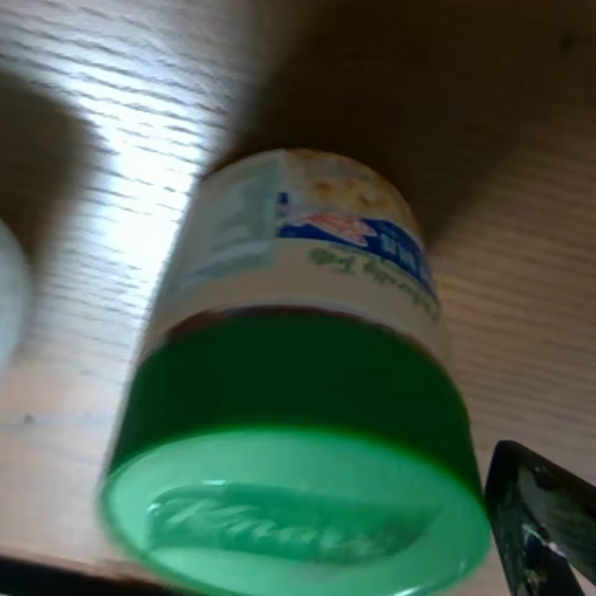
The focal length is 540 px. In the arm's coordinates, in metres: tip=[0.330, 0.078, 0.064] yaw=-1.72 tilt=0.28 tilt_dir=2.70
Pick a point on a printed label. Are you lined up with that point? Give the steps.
Printed label: pixel (298, 239)
Where the gripper would land: (228, 492)
Error right in the image: about 0.011 m
Error up in the image: about 0.031 m
Image right, in the arm's axes = (cos(yaw), sin(yaw)) = (cos(-1.72), sin(-1.72)) = (-0.149, -0.989)
Image up, in the arm's axes = (-sin(yaw), cos(yaw)) = (0.989, -0.149)
Move = error right * image right + error up * image up = 0.011 * (-0.149, -0.989) + 0.031 * (0.989, -0.149) = (0.029, -0.015) m
New position = tip + move = (0.330, 0.078) + (0.029, -0.015) = (0.359, 0.063) m
Length of the move = sqrt(0.029^2 + (-0.015)^2) = 0.033 m
Lined up (within 0.02 m)? 0.033 >= 0.02, so no
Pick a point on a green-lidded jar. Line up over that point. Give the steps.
Green-lidded jar: pixel (292, 487)
Where the gripper would land: (228, 492)
Error right in the image: about 0.010 m
Error up in the image: about 0.014 m
Image right, in the arm's axes = (cos(yaw), sin(yaw)) = (cos(-1.72), sin(-1.72)) = (-0.149, -0.989)
Image up, in the arm's axes = (-sin(yaw), cos(yaw)) = (0.989, -0.149)
Move = error right * image right + error up * image up = 0.010 * (-0.149, -0.989) + 0.014 * (0.989, -0.149) = (0.012, -0.012) m
New position = tip + move = (0.330, 0.078) + (0.012, -0.012) = (0.342, 0.066) m
Length of the move = sqrt(0.012^2 + (-0.012)^2) = 0.017 m
Lined up already (within 0.02 m)? 0.017 < 0.02, so yes
